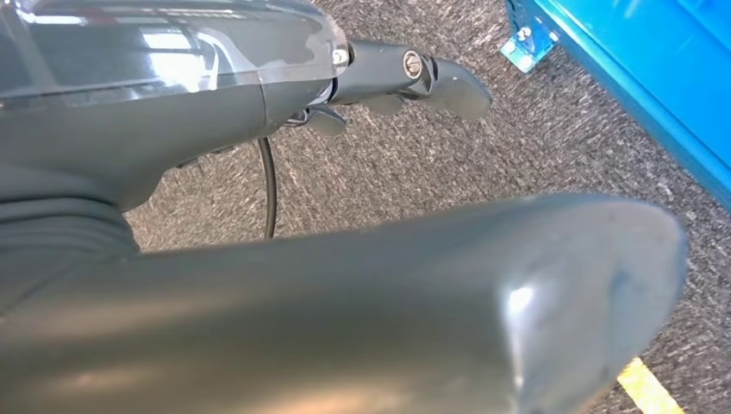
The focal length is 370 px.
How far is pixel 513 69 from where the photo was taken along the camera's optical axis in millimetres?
664

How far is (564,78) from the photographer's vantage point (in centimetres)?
63.5

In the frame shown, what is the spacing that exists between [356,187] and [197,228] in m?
0.43

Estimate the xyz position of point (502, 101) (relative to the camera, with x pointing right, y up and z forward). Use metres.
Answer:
(0.245, 0.198, 0.670)

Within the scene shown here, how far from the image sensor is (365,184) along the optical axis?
0.77 meters

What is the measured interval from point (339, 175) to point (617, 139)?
1.663 feet

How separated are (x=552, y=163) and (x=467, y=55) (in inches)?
9.91

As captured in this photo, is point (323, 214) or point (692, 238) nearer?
point (692, 238)

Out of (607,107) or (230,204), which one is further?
(230,204)

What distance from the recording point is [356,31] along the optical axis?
2.519 feet

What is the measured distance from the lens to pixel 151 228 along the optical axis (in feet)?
3.18

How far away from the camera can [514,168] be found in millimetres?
666

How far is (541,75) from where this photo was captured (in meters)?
0.65

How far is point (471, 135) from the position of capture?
69.1 centimetres

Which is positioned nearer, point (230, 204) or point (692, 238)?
point (692, 238)

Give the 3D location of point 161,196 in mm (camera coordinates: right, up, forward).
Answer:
(-535, 37, 959)

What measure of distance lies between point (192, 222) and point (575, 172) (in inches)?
33.40

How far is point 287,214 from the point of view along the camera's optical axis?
83.1cm

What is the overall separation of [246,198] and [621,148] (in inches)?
29.63

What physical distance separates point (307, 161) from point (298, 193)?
7.3 centimetres

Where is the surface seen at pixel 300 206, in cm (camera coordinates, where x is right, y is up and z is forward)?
(-14.8, 0.9, 81.9)
